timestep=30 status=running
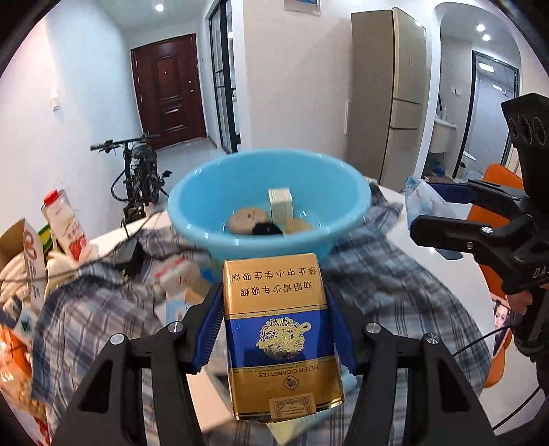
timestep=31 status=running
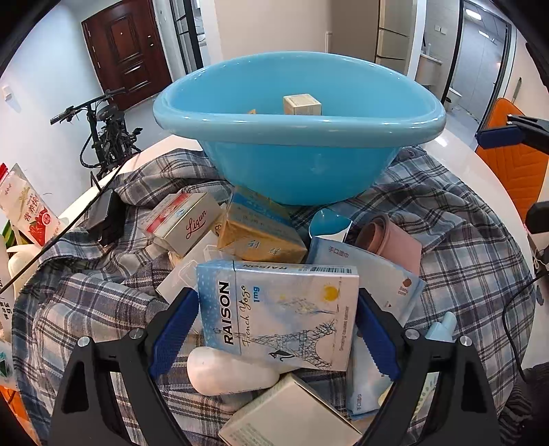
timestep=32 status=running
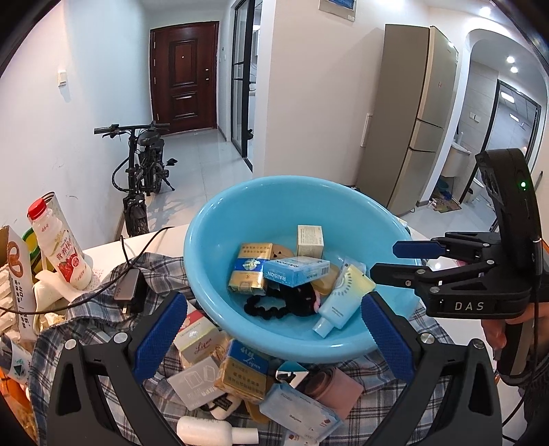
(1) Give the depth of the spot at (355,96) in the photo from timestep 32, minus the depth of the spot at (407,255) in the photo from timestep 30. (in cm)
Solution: 101.7
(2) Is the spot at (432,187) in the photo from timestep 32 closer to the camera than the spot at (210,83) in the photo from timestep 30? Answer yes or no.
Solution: Yes
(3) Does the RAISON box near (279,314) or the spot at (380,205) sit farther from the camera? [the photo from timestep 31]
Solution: spot at (380,205)
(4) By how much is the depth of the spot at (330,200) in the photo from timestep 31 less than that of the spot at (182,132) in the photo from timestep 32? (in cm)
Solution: 316.4
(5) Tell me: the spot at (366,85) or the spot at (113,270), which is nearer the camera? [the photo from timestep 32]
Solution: spot at (113,270)
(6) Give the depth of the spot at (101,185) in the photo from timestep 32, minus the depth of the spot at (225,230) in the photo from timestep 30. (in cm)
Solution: 71.1
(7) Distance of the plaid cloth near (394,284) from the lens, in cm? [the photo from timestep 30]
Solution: 27.3
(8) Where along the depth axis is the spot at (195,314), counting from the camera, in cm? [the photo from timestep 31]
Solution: 10.3
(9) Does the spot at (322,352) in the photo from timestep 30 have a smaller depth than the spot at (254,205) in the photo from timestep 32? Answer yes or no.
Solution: Yes
